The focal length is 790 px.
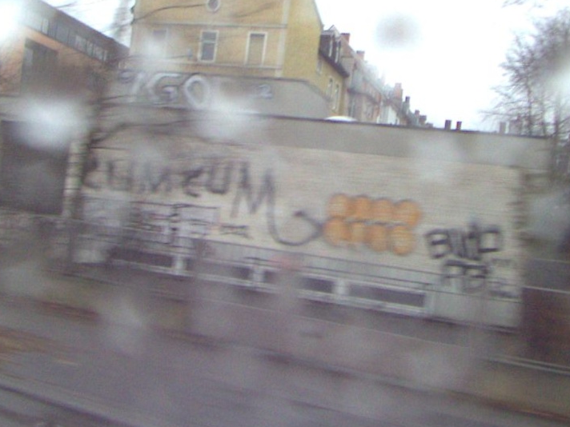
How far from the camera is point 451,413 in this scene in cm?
818

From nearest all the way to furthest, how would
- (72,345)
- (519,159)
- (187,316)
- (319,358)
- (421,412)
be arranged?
(421,412) → (72,345) → (319,358) → (187,316) → (519,159)

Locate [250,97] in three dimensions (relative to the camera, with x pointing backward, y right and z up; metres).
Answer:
(-26.26, -1.17, 3.67)

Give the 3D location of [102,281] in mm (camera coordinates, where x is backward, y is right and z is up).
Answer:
(-11787, -2747, -996)

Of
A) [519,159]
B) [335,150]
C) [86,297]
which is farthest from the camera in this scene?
[335,150]

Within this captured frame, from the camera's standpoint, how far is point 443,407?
28.0 feet

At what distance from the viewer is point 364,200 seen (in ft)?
75.9

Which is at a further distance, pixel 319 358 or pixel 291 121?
pixel 291 121

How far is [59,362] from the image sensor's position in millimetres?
8318

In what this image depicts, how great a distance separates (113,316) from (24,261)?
9.28 ft

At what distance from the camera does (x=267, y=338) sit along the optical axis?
405 inches

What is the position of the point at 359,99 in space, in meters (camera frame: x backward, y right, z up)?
(-70.37, 6.58, 9.61)

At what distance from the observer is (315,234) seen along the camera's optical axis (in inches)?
926

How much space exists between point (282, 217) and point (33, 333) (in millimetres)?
14643

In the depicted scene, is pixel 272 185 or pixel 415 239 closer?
pixel 415 239

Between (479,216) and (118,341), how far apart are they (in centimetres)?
1450

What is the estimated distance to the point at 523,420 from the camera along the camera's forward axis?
8.30 m

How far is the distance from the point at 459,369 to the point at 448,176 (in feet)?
45.5

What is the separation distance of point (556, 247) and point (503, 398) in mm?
9884

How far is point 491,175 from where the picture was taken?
871 inches

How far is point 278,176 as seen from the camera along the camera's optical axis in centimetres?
2402

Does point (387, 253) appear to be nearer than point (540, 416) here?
No

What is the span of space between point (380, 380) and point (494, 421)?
5.99 ft
